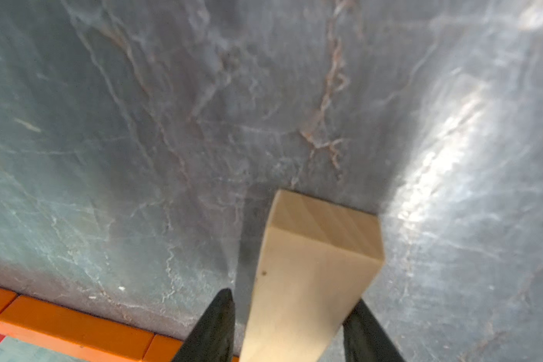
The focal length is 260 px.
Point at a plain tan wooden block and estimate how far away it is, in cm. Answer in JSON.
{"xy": [322, 257], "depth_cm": 6.9}
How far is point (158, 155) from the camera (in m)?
0.077
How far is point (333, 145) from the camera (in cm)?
6.4
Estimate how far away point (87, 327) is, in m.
0.156
